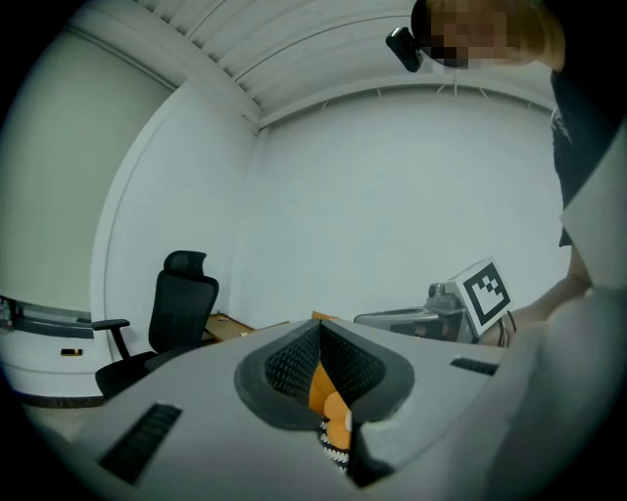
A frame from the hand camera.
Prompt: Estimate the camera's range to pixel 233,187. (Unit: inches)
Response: 48.2 in

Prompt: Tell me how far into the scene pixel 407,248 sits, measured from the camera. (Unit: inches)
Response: 27.7 in

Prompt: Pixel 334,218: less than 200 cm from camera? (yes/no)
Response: Yes

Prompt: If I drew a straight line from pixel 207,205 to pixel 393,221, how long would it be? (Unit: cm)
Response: 133.2 cm

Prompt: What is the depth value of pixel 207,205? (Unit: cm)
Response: 100.9 cm

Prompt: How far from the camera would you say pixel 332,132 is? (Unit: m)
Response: 1.074 m

